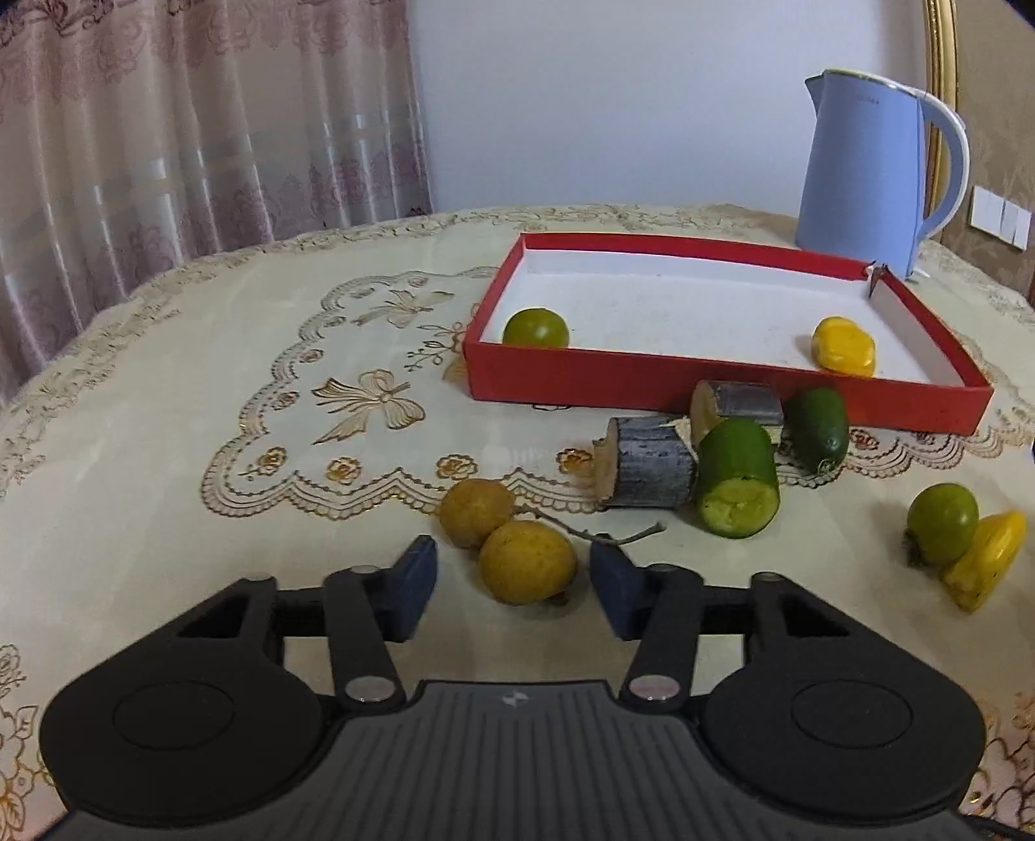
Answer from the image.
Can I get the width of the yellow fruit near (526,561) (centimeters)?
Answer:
3.1 centimeters
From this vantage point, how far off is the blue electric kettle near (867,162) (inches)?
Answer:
13.4 inches
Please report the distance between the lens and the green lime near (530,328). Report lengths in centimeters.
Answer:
24.4 centimeters
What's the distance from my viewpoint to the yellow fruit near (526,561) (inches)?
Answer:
5.7 inches
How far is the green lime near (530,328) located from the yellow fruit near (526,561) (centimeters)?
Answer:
13.6 centimeters
